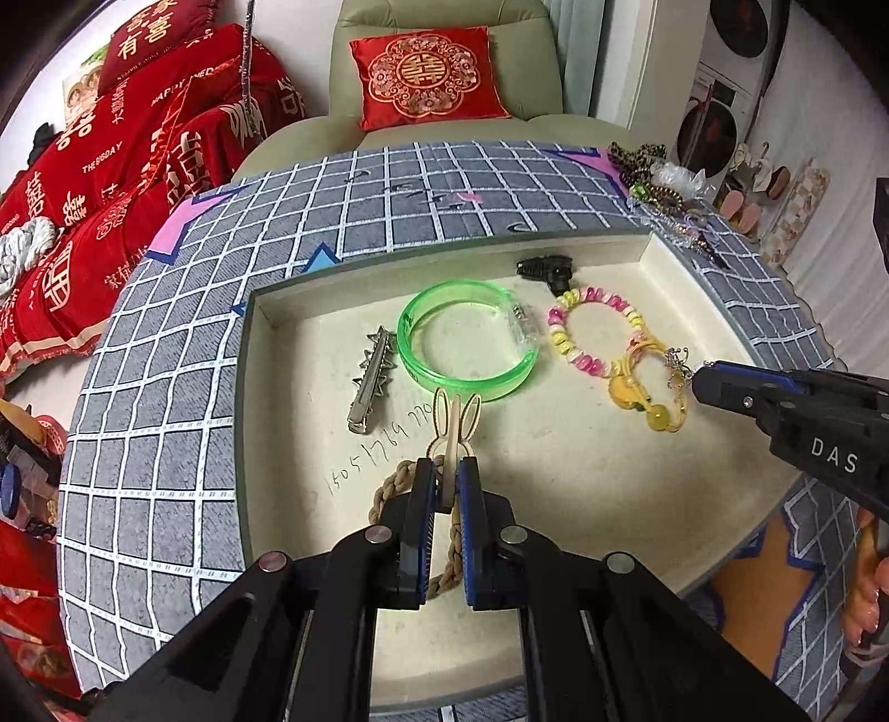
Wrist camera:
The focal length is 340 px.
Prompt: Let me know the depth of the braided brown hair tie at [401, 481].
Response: 14.2 centimeters

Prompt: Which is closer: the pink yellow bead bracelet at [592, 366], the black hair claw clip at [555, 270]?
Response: The pink yellow bead bracelet

